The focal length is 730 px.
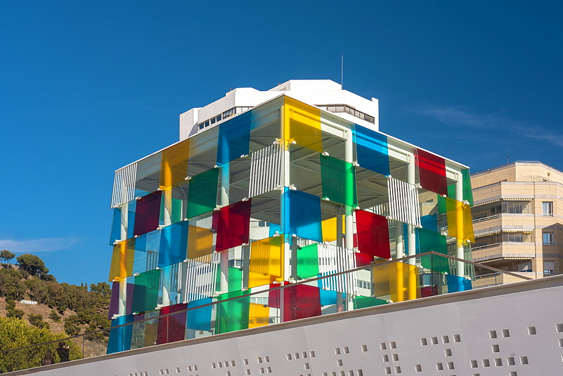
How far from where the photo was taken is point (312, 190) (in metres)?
22.0

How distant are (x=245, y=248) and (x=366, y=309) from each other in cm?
709

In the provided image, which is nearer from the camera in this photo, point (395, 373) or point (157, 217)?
point (395, 373)

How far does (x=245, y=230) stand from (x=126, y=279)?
5.95 meters

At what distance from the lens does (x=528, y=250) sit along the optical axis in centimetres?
6382

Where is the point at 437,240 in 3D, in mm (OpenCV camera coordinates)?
(5407, 1826, 25261)

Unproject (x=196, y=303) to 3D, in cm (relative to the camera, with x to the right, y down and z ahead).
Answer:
(-258, 351, 2214)

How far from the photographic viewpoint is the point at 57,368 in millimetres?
23909

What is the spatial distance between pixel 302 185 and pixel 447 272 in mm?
9371

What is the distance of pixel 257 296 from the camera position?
1793 cm

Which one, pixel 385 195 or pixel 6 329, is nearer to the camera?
pixel 385 195

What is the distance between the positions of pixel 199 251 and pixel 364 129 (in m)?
6.50

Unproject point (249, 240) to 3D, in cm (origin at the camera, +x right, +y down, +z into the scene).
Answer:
(-95, 154, 2152)

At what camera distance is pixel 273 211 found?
2594 cm

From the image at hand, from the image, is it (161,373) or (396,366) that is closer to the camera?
(396,366)

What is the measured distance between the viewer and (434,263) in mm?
13866

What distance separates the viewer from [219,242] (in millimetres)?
22025

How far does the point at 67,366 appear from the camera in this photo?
23.4 meters

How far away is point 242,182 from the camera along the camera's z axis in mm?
25487

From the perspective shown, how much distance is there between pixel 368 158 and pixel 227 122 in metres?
4.62

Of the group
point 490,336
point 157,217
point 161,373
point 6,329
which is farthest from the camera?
point 6,329

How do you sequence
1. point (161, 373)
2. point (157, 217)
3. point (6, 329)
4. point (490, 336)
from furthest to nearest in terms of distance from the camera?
1. point (6, 329)
2. point (157, 217)
3. point (161, 373)
4. point (490, 336)

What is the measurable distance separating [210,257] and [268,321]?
5517 mm
